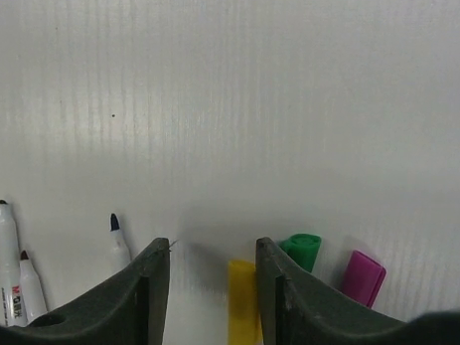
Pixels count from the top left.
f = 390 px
quick check: the pen located at column 6, row 227 left or right of the tool tip
[A] left
[B] right
Answer:
A
Could you estimate how far the magenta cap located at column 364, row 276 is from the camera?
[A] 9.6cm
[B] 6.6cm
[C] 4.5cm
[D] 13.9cm
Answer:
D
depth of the pen located at column 6, row 227
[A] 17.2cm
[B] 41.3cm
[C] 11.1cm
[D] 26.7cm
Answer:
A
The gripper tips — how far from the green cap located at column 300, row 247?
[A] 3.3cm
[B] 7.2cm
Answer:
A
Give the lateral move that would center the gripper on the yellow cap located at column 242, row 286.
Answer:
Right by 1.2cm.
